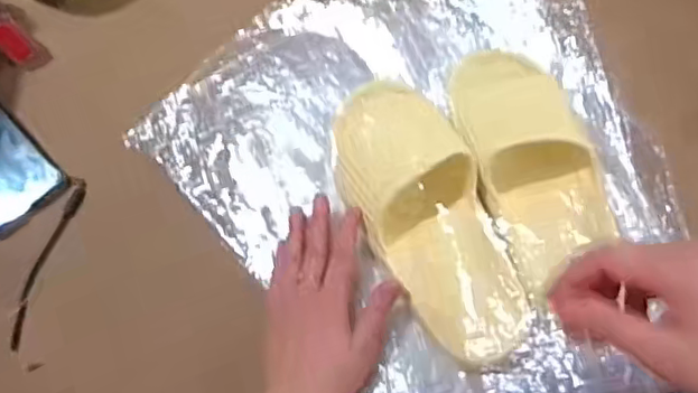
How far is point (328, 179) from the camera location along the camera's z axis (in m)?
0.610

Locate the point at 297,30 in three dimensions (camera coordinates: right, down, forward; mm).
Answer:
(-47, -161, 663)

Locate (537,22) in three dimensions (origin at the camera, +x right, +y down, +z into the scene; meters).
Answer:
(0.184, -0.168, 0.636)

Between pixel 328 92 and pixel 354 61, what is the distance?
4.1cm

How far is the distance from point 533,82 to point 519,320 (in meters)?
0.227

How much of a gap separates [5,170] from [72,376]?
192 mm

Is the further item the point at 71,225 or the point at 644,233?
the point at 71,225

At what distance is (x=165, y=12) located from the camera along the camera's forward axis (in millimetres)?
733

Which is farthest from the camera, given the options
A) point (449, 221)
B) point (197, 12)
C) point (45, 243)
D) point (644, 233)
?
point (197, 12)

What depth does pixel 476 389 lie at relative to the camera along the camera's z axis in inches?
21.03

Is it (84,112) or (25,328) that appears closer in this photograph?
(25,328)

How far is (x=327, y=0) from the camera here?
26.31 inches

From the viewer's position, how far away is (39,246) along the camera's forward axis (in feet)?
2.071

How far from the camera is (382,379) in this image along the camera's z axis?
545mm

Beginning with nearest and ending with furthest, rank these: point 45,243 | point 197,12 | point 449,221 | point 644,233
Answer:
point 449,221
point 644,233
point 45,243
point 197,12

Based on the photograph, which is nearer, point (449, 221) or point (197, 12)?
point (449, 221)

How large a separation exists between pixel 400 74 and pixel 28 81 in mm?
354

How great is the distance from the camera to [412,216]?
1.740ft

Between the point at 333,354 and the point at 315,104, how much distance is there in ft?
0.790

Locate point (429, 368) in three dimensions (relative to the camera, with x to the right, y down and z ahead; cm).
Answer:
(6.7, 13.8, 54.4)

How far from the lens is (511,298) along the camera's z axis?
471mm

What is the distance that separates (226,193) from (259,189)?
0.029 meters

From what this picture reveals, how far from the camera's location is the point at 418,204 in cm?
52.8
